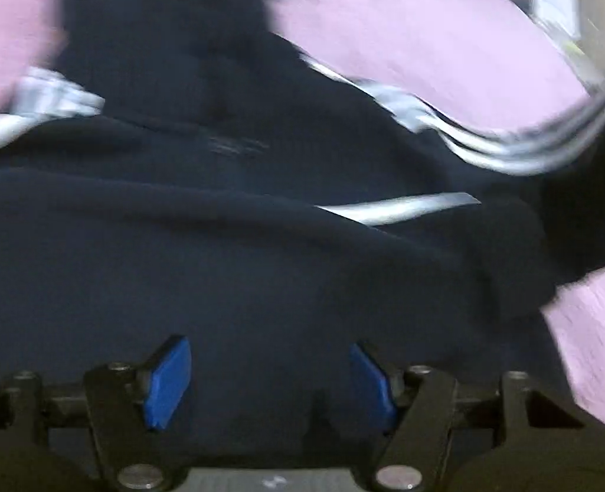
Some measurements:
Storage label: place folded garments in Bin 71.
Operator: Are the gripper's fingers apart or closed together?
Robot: Apart
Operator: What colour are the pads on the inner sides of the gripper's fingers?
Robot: Blue
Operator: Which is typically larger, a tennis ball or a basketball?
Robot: A basketball is typically larger than a tennis ball.
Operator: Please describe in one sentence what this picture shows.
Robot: A dark garment with pale stripes lies on a pink surface, with the jaws of a gripper visible along the bottom edge.
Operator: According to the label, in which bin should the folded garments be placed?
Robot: The folded garments should be placed in Bin 71.
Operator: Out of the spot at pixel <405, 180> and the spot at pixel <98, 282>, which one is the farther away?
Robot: spot at pixel <405, 180>
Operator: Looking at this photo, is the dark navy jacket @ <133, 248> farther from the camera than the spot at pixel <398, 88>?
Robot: No.
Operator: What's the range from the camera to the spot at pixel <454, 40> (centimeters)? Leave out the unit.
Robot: 53.6
